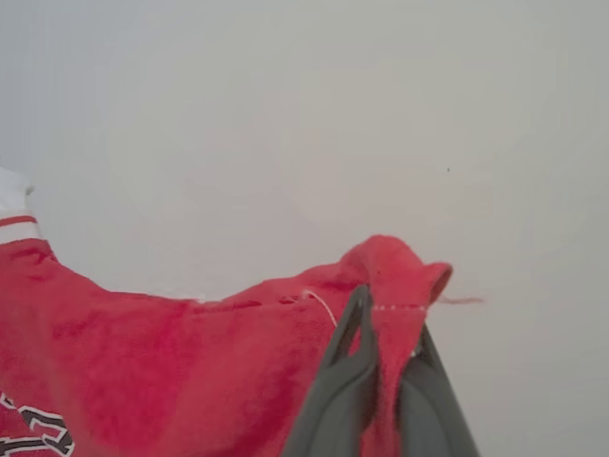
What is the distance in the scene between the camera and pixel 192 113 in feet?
1.522

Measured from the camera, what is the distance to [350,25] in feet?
1.350

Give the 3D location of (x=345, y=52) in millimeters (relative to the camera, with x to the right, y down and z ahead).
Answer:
(39, -167, 415)

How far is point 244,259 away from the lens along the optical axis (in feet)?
1.511

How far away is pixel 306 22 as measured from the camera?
419 mm

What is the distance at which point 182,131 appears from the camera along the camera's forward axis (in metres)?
0.472

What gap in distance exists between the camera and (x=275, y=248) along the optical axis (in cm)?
45.9

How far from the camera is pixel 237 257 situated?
0.462 meters

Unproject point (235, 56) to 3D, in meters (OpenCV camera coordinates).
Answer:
(-0.066, -0.168, 0.440)

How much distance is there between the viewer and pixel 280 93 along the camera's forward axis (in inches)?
17.06

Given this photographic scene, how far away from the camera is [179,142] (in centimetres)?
47.6

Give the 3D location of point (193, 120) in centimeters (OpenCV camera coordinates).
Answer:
(-11.0, -10.9, 46.4)
